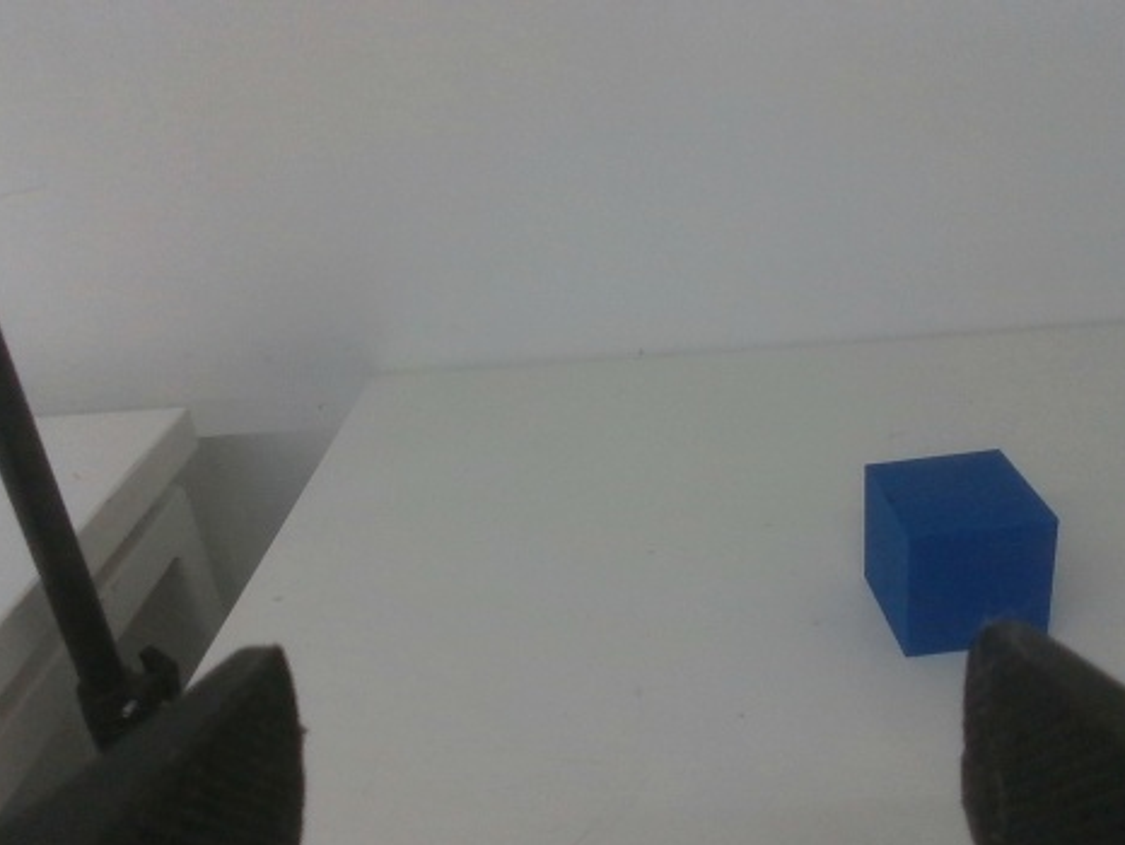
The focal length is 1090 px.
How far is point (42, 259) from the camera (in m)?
0.644
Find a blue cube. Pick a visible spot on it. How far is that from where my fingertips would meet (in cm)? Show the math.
Where the fingertips would meet: at (641, 719), depth: about 11.9 cm
Blue cube: at (957, 517), depth: about 36.8 cm
Ahead = object depth - fingertip depth = 36.8 - 11.9 = 24.9 cm
Right of the fingertips: about 11.4 cm
Down from the fingertips: about -0.3 cm
Total distance = sqrt(ahead^2 + right^2 + down^2) = sqrt(24.9^2 + 11.4^2 + (-0.3)^2) = 27.4 cm
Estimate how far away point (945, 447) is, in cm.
51.8
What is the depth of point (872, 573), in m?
0.415
